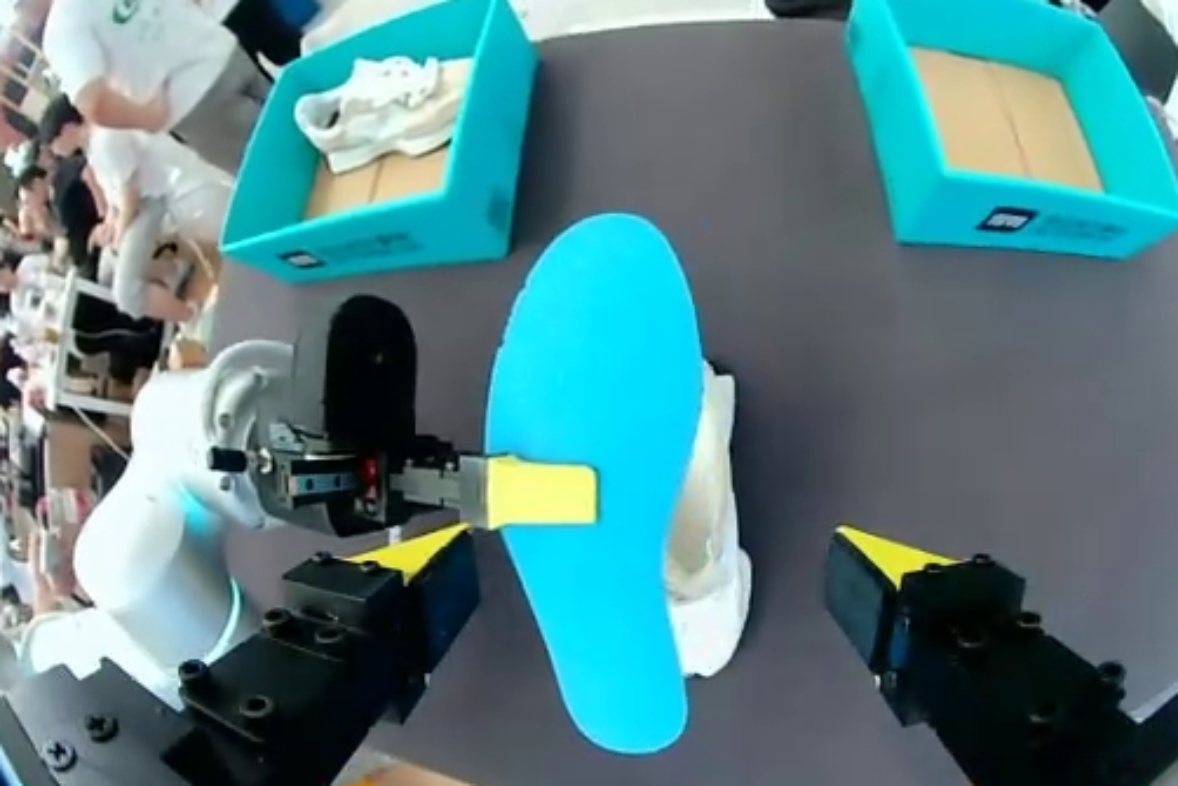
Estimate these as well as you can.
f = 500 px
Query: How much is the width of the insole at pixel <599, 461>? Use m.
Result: about 0.082 metres
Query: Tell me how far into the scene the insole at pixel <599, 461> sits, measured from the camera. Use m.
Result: about 0.183 metres
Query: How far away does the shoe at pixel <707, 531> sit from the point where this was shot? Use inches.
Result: about 13.3 inches
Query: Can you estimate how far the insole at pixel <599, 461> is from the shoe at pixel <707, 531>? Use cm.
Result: about 18.7 centimetres
